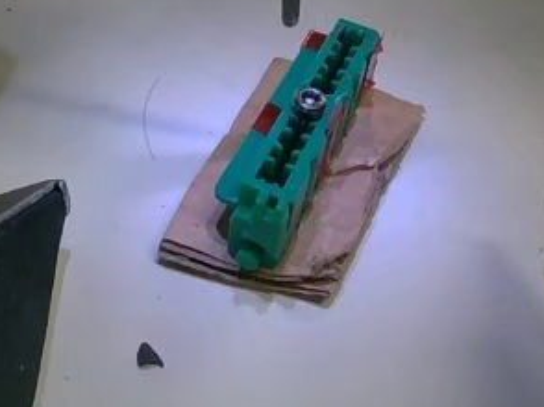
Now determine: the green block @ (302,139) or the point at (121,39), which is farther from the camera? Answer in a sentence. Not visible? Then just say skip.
The point at (121,39) is more distant.
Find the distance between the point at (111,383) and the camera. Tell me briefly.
Approximately 3.8 inches.
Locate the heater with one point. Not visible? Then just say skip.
skip
